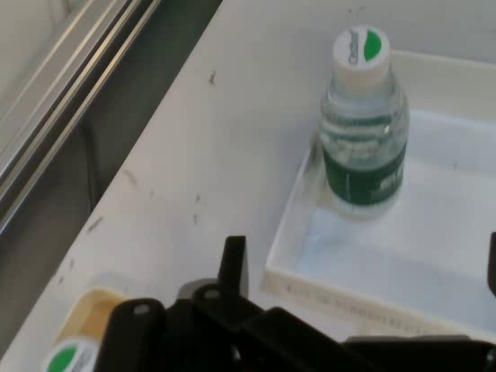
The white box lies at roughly 0.43 metres from the camera.
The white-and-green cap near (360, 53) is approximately 0.03 metres in width.
